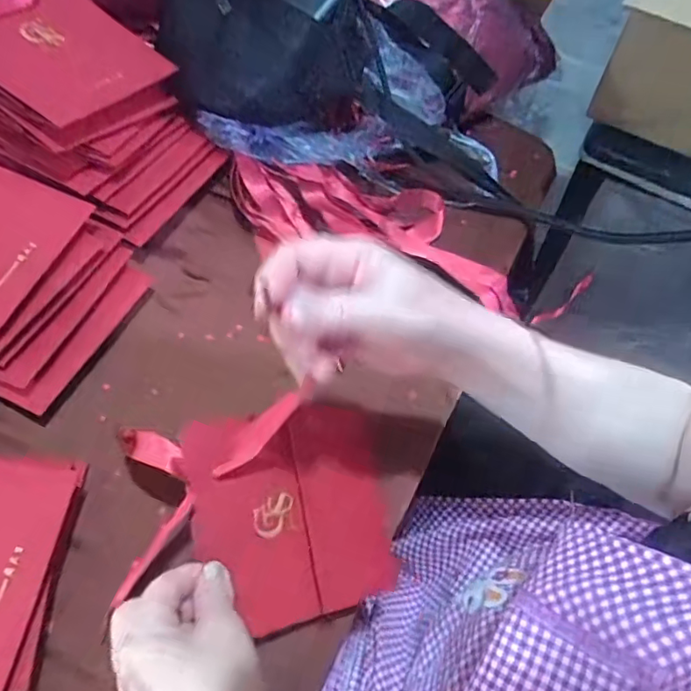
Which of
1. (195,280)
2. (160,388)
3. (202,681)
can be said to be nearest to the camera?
(202,681)

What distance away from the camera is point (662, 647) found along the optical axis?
232mm

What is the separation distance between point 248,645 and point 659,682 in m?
0.19

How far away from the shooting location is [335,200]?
1.683 ft

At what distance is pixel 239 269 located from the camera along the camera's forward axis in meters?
0.51

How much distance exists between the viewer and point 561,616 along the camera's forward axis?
0.28m

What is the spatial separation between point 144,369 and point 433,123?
1.156 feet

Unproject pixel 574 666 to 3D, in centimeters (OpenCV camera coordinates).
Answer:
(11.1, 15.4, 26.4)

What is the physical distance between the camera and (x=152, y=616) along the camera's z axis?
0.30m

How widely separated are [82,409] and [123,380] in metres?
0.04

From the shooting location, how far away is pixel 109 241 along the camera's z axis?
18.88 inches

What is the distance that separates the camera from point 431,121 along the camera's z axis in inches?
21.37

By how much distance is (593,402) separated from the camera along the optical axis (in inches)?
13.99

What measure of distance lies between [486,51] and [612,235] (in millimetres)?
416

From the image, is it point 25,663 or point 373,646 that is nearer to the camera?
point 25,663

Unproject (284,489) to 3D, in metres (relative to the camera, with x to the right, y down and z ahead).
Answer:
(-0.043, 0.100, 0.392)

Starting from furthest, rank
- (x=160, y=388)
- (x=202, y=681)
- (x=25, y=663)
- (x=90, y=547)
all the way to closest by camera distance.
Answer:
1. (x=160, y=388)
2. (x=90, y=547)
3. (x=25, y=663)
4. (x=202, y=681)

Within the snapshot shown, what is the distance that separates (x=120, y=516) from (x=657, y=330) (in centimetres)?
97.4

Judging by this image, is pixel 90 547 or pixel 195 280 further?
pixel 195 280

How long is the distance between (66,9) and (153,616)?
510 millimetres

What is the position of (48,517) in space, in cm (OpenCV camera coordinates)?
(-19.6, 11.4, 37.6)

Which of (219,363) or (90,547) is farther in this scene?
(219,363)

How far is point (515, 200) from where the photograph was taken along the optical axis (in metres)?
0.55
